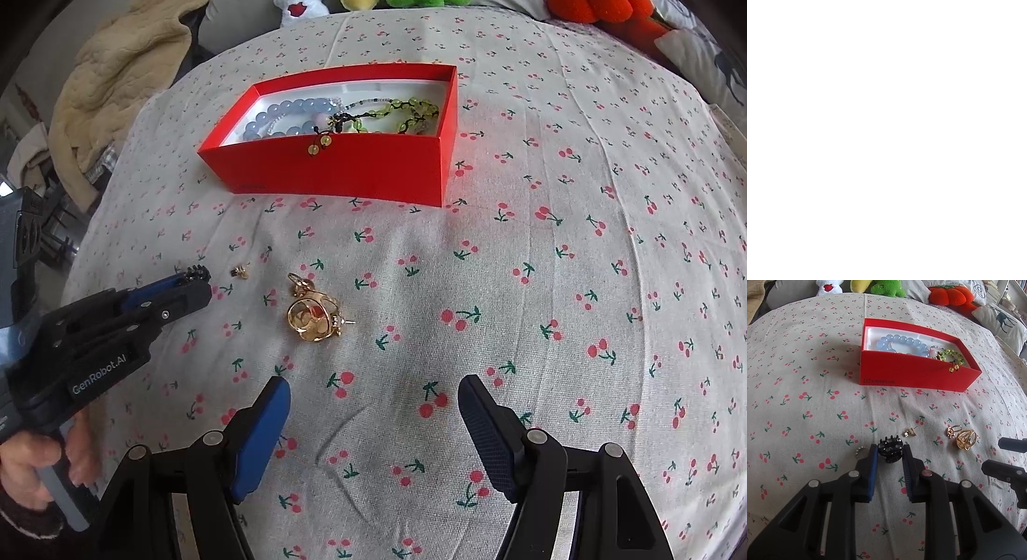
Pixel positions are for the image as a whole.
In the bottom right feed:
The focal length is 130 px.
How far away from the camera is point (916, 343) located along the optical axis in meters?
0.171

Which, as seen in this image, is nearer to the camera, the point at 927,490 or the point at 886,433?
the point at 927,490

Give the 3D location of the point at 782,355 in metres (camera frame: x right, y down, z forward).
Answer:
(-0.192, -0.116, 0.165)

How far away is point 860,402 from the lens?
151mm

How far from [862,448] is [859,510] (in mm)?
62

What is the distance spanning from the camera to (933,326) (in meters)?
0.304

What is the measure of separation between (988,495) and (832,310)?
0.496 m

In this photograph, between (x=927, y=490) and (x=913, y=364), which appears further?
(x=913, y=364)

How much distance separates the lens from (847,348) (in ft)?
0.626

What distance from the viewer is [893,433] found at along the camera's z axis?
5.62 inches

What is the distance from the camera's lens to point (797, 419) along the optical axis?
0.403 feet

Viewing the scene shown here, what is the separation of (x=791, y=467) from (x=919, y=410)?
16.2cm

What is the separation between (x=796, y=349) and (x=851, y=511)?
26.0 cm

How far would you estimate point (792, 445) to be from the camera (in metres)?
0.110

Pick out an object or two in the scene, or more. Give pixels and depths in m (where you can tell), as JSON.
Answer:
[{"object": "orange plush", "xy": [951, 297]}, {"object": "large gold brooch", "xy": [965, 440], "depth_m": 0.144}, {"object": "small gold earring", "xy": [909, 432], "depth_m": 0.148}, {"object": "beaded silver ring", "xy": [860, 452]}, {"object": "blue bead bracelet", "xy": [903, 342]}, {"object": "green bead bracelet", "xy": [951, 355]}]

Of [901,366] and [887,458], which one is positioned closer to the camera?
[887,458]

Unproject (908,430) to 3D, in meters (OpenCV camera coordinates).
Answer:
(0.024, 0.013, 0.149)

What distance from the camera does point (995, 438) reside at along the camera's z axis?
0.536 feet
